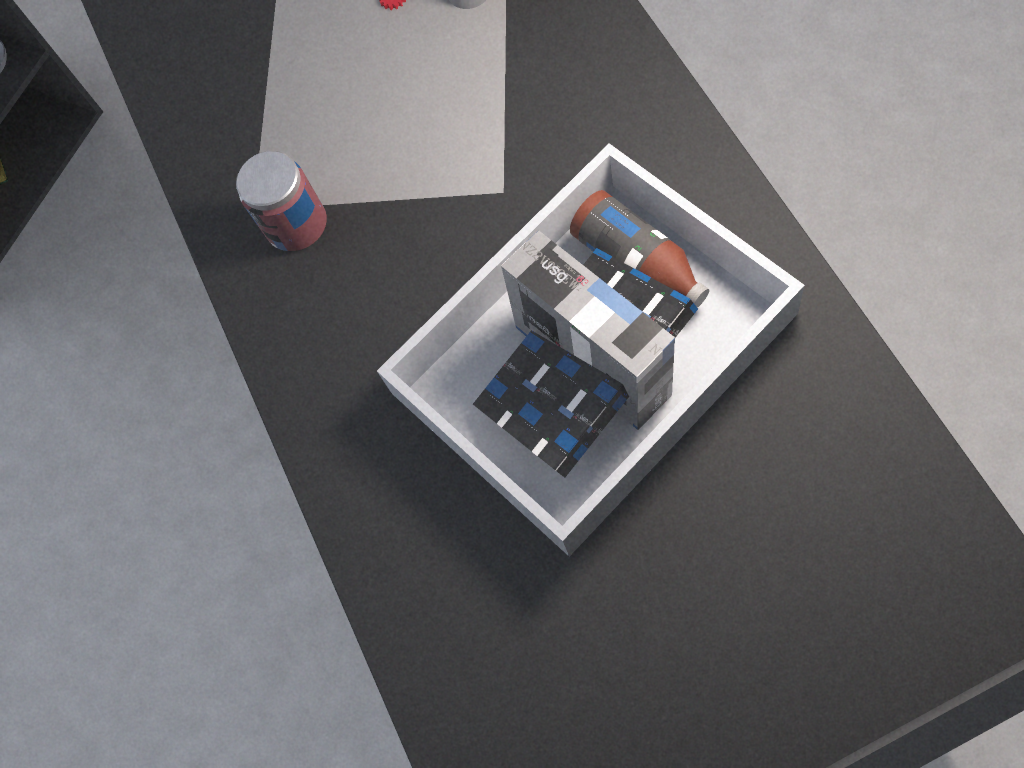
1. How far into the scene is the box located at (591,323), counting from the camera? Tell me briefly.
It's roughly 3.9 feet from the lens.
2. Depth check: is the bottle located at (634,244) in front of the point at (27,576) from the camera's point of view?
Yes
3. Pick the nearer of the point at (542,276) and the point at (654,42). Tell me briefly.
Should be the point at (542,276).
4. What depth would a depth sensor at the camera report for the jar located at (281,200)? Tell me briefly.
Maybe 4.5 feet.
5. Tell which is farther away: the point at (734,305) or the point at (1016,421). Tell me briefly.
The point at (1016,421) is farther.
